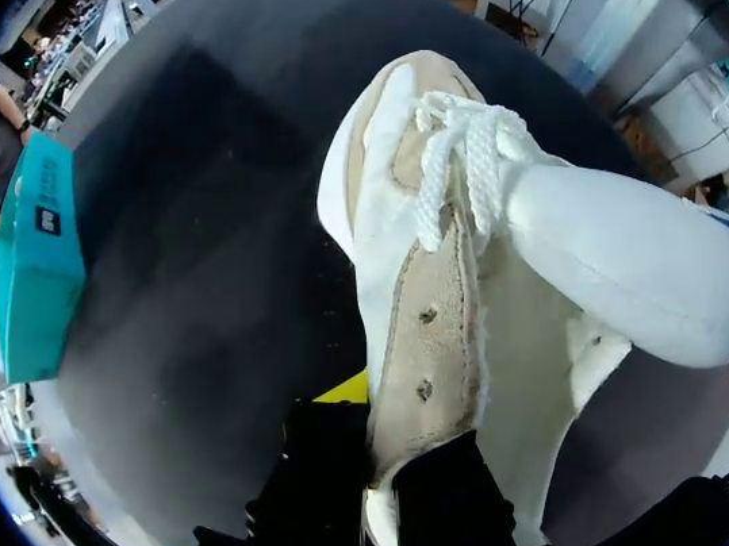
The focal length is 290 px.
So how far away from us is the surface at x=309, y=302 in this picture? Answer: Roughly 22.7 centimeters.
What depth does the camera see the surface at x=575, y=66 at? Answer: It's 35.8 centimeters away.
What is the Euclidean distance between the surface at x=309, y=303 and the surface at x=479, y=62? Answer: Estimated: 30.5 centimeters.
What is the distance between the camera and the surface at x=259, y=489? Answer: 21.4 centimeters.
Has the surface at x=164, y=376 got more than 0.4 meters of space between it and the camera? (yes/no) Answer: No
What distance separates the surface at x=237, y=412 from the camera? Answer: Approximately 22.5 centimeters.
